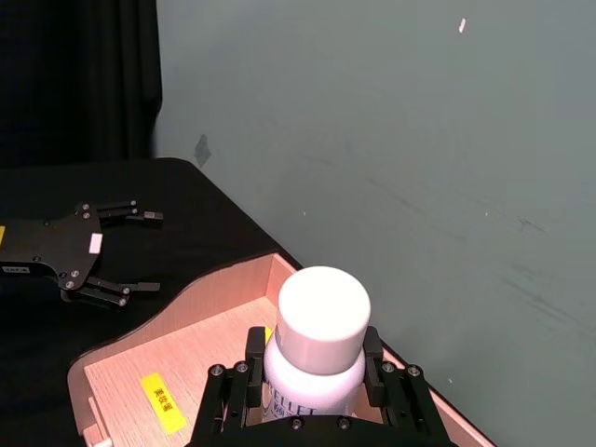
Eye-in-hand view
whats closer to the camera pixel 464,373 or pixel 344,255
Pixel 464,373, it seems.
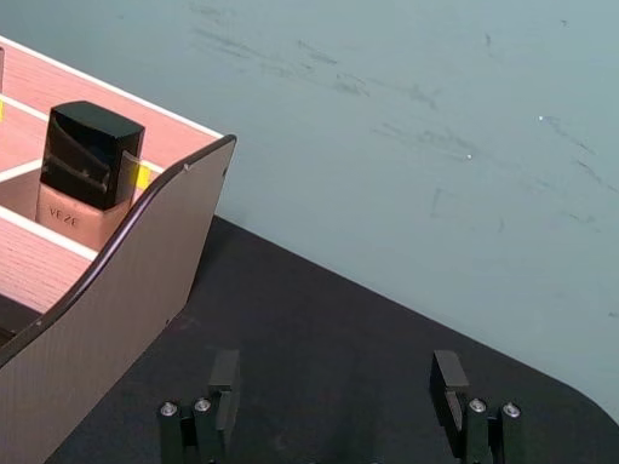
whats closer to the camera pixel 193,143 or pixel 262,28
Pixel 193,143, it seems.
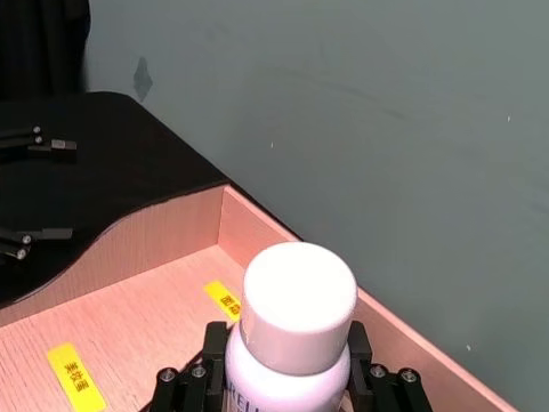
whats closer to the camera pixel 168,42 or pixel 276,350
Pixel 276,350, it seems.
